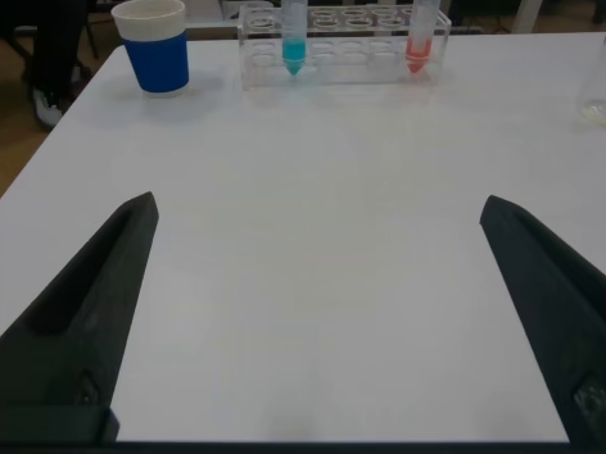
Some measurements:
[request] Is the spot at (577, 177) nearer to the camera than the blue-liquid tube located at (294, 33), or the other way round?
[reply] spot at (577, 177)
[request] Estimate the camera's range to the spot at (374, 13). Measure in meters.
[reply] 0.510
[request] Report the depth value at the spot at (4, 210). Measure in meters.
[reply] 0.332
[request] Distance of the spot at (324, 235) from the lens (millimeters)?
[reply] 318
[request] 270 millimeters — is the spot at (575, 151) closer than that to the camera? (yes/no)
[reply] no
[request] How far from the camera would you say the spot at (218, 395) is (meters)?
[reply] 0.227
